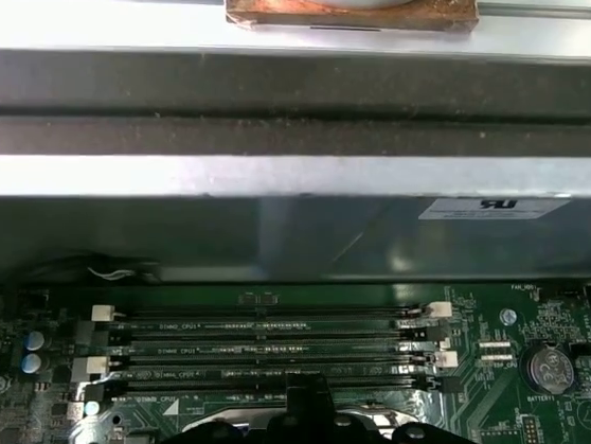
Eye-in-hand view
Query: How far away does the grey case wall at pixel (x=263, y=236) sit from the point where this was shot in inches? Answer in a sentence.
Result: The estimated depth of the grey case wall at pixel (x=263, y=236) from the camera is 5.1 in.
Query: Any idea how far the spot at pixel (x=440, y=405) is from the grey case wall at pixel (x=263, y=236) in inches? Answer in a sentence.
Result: The distance of the spot at pixel (x=440, y=405) from the grey case wall at pixel (x=263, y=236) is about 4.8 in.
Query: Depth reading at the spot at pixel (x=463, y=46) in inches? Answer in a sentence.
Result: The distance from the camera to the spot at pixel (x=463, y=46) is 10.4 in.
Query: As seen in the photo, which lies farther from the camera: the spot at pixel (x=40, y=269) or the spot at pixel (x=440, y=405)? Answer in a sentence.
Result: Measured from the camera, the farther of the spot at pixel (x=40, y=269) and the spot at pixel (x=440, y=405) is the spot at pixel (x=440, y=405).
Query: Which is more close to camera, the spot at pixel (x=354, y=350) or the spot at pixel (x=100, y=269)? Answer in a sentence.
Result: Comparing how far the spot at pixel (x=354, y=350) and the spot at pixel (x=100, y=269) are from the camera, the nearer is the spot at pixel (x=100, y=269).
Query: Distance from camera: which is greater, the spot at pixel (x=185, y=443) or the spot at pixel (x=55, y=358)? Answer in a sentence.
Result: For the spot at pixel (x=185, y=443) versus the spot at pixel (x=55, y=358), the deeper object is the spot at pixel (x=55, y=358).
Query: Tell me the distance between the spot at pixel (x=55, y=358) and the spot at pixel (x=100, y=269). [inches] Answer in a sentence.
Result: The distance of the spot at pixel (x=55, y=358) from the spot at pixel (x=100, y=269) is about 2.0 in.
